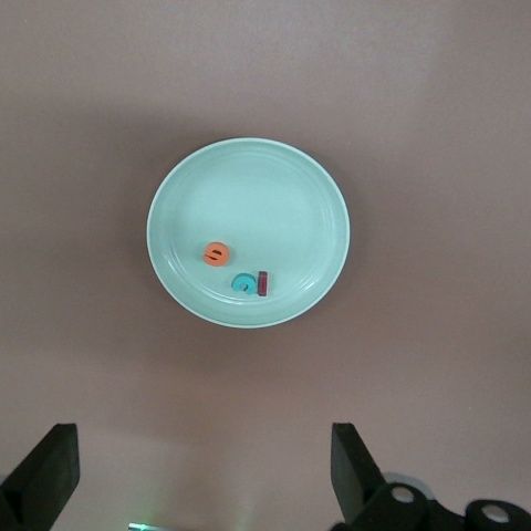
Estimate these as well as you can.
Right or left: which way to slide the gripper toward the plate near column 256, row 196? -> right
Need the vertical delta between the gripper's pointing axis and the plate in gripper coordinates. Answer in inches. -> 4.4in up
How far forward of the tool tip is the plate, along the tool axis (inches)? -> 10.6in
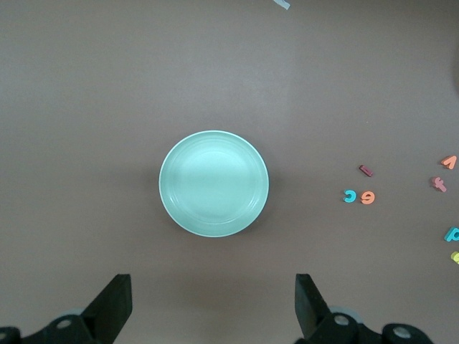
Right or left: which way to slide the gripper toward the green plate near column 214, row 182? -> left
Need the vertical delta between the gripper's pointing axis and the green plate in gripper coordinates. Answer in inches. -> 0.7in up
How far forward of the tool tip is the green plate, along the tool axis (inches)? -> 14.2in
